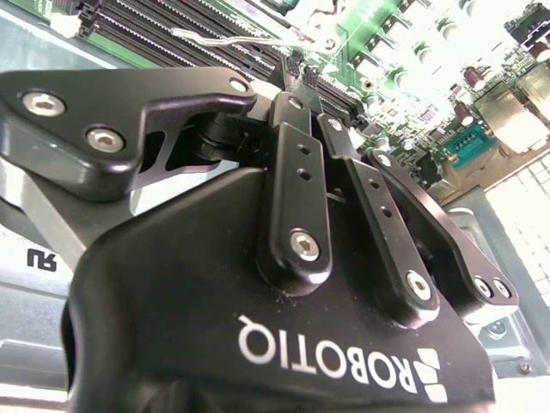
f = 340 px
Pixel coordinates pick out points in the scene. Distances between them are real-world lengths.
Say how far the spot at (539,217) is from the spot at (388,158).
9.2 cm.
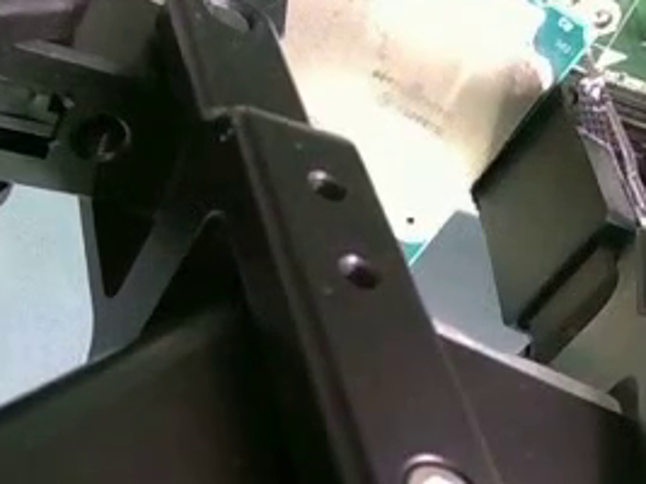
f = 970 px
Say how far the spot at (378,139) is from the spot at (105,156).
5.1 cm.
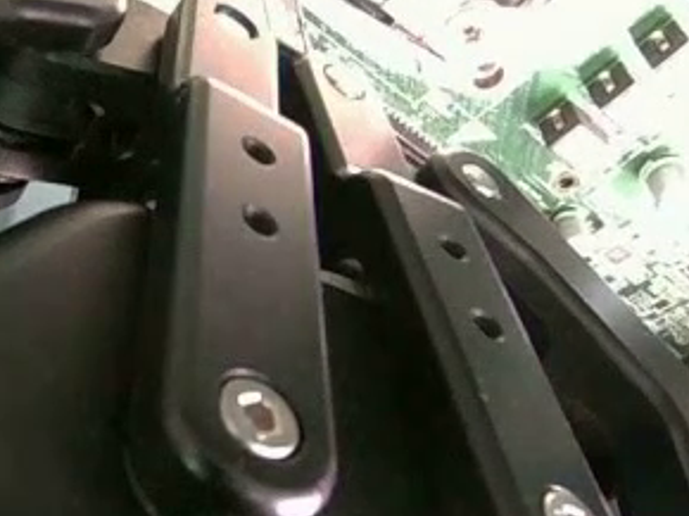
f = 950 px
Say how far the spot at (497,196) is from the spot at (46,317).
7.9 cm.
